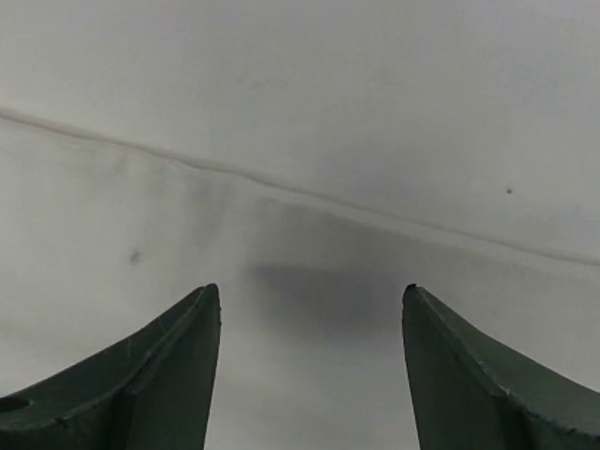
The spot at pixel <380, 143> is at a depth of 15.3 cm.
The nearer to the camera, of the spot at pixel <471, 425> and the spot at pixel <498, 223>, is the spot at pixel <471, 425>.
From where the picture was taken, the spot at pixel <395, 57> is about 14.4 cm away.
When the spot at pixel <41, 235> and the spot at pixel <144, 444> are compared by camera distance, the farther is the spot at pixel <41, 235>.
